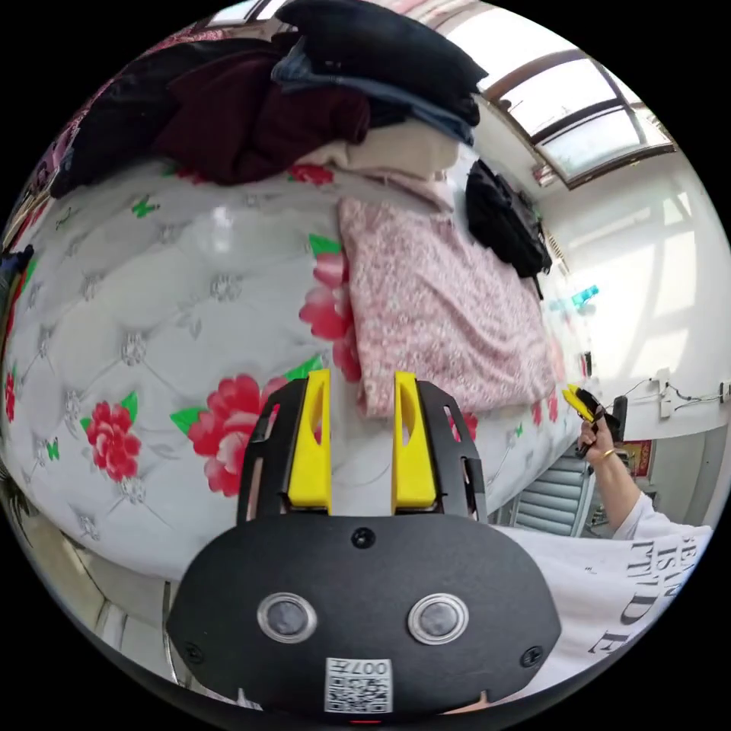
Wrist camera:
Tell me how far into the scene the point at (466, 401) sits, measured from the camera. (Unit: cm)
31.2
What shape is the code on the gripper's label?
The code on the label is square.
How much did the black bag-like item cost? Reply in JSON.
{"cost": null, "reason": "The photo can't show what it cost."}
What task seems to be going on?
Someone seems to be folding and stacking clothes using hand-held grippers.
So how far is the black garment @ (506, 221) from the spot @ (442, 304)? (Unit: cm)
42.2
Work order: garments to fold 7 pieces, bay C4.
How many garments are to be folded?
The work order lists 7 pieces to fold.
